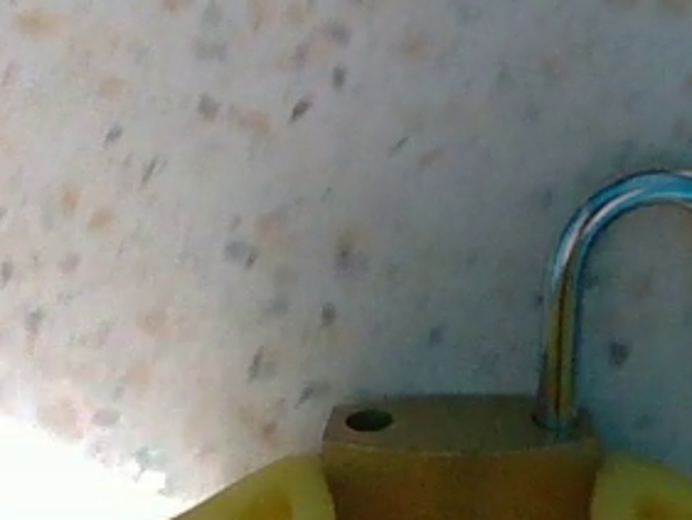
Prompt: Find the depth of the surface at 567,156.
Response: 8.6 cm

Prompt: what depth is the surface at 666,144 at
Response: 8.5 cm

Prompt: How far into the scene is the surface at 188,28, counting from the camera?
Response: 8.9 cm

